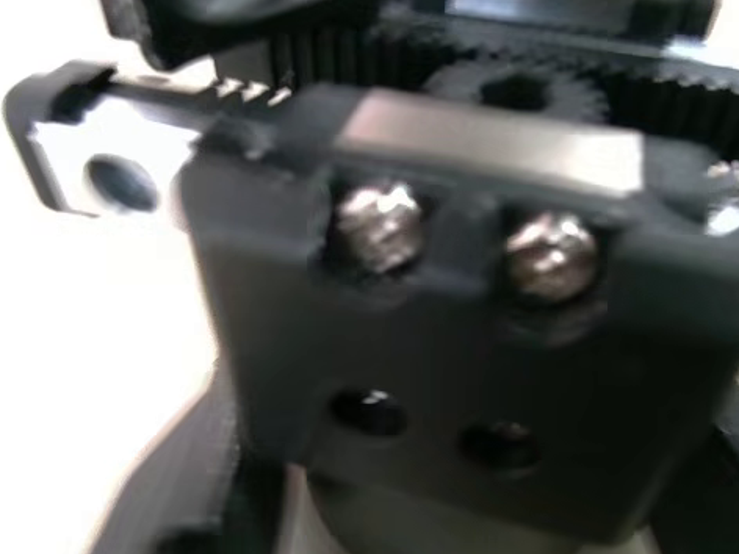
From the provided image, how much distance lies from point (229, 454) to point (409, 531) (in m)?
0.022

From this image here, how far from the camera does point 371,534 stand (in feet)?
0.235

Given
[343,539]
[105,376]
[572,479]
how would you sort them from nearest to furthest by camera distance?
[572,479]
[343,539]
[105,376]

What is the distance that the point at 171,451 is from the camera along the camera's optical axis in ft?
0.210

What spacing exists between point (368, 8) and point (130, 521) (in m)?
0.054

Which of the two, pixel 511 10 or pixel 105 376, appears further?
pixel 105 376

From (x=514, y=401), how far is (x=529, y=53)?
0.108 ft

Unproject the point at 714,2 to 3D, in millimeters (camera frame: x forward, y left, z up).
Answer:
(59, -34, 27)

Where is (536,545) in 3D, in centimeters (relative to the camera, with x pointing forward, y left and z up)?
(6.9, -1.9, -3.1)

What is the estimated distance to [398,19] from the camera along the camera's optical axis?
62 millimetres

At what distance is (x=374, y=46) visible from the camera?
62 millimetres

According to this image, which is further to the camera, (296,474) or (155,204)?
(296,474)

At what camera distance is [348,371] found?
0.163 ft

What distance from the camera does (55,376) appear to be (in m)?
0.102

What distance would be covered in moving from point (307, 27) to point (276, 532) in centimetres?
5.6

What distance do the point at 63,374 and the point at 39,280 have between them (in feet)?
0.080

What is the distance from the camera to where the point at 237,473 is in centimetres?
6.2

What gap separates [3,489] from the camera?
8.8 centimetres

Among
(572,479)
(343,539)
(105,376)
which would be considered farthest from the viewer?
(105,376)

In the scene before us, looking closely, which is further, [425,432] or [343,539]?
[343,539]

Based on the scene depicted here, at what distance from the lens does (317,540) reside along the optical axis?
3.25 inches

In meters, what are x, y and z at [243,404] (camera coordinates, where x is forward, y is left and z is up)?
(0.055, 0.011, -0.011)
